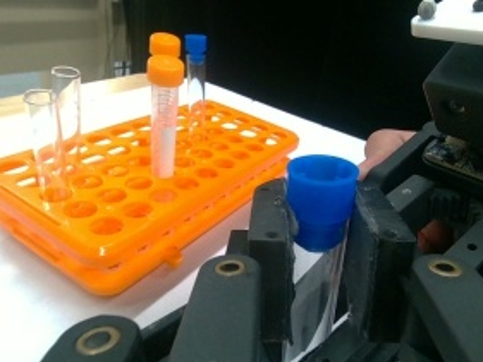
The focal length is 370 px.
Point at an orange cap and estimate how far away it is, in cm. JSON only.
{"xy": [164, 64], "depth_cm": 21.3}
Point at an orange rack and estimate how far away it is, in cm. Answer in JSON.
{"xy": [109, 230], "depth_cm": 21.7}
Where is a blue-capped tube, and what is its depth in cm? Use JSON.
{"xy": [325, 191], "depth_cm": 9.2}
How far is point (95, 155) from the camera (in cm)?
27.5
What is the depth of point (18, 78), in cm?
150.4
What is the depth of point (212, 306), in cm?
6.2
